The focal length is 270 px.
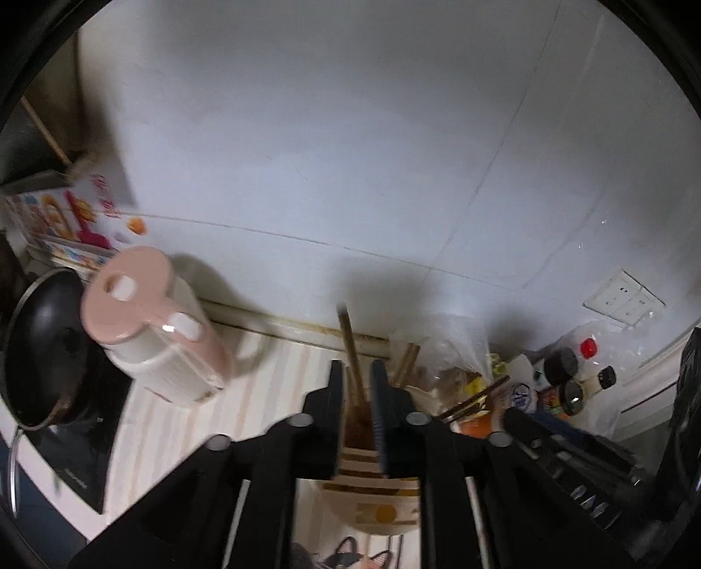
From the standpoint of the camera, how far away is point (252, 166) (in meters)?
0.213

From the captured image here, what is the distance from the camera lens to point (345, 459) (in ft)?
0.628

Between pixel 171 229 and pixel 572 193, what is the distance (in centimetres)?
46.0

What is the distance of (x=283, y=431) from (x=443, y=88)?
21.6 cm

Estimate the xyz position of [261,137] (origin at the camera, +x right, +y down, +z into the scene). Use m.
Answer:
(-0.076, -0.134, 0.189)

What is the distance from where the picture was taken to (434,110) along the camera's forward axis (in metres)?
0.156

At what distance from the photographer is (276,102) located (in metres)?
0.163

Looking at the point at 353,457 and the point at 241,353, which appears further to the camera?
the point at 241,353

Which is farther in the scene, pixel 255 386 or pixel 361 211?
pixel 255 386

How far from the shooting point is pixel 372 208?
241mm

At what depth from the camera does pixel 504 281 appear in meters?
0.292

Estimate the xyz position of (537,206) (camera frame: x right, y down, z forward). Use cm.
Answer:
(17.8, -8.5, 20.1)

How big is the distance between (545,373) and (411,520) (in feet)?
1.108

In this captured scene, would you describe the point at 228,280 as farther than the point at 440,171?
Yes

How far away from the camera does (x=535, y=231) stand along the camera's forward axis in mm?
225

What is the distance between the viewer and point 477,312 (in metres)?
0.350

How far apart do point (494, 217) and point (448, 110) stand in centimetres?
11.5

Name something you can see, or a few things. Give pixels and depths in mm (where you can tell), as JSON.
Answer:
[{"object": "round cream utensil holder", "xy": [372, 512], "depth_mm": 167}, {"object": "pink-lidded electric kettle", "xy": [153, 333], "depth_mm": 207}, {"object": "wooden chopstick", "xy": [350, 350]}, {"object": "black wok", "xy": [39, 350]}]
